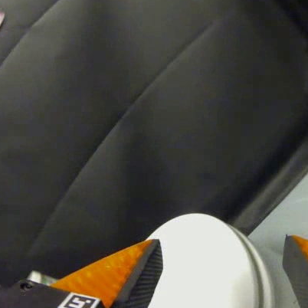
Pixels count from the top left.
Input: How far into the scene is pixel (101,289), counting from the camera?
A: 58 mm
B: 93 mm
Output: B
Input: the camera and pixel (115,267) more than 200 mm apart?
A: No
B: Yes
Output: A
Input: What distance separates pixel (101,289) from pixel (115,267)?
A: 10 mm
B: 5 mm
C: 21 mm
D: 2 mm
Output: C
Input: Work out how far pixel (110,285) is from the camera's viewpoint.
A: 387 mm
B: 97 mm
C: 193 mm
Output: B
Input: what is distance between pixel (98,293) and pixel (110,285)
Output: 9 mm.
